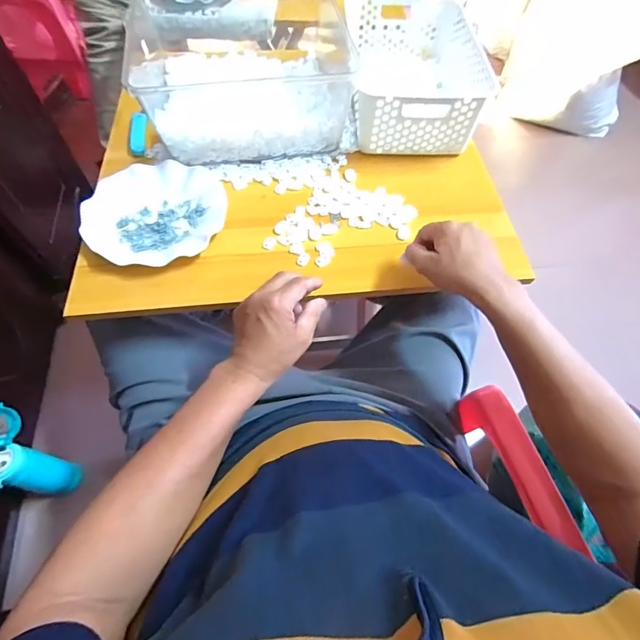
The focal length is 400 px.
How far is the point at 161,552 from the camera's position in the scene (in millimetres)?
344

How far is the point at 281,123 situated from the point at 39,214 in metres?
0.722

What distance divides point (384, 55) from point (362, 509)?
787mm

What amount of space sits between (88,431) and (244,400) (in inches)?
26.96

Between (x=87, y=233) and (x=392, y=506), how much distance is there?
489 millimetres

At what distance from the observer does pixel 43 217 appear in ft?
3.220

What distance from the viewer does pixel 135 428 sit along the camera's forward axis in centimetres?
50.7

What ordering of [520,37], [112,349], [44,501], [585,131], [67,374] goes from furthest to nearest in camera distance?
[520,37], [585,131], [67,374], [44,501], [112,349]

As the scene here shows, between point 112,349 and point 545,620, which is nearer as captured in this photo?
point 545,620

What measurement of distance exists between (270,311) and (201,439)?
0.136 m

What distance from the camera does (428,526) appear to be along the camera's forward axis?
0.271m

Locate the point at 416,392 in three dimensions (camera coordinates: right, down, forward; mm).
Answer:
(127, 94, 519)

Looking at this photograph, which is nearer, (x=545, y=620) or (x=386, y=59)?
(x=545, y=620)

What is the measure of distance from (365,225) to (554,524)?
412mm

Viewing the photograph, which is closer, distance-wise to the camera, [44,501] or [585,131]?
[44,501]

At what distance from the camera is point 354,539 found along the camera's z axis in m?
0.269

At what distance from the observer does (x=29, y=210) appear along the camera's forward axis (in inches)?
37.10

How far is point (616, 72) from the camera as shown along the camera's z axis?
126.9 cm

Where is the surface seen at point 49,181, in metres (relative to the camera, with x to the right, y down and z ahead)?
(-0.652, -0.338, 0.985)

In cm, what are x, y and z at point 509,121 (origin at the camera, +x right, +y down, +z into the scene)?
(75.8, -79.4, 153.7)

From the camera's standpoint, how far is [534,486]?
0.405m

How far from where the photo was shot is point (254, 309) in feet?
1.367

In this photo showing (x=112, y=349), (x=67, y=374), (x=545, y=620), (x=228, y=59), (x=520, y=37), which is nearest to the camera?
(x=545, y=620)
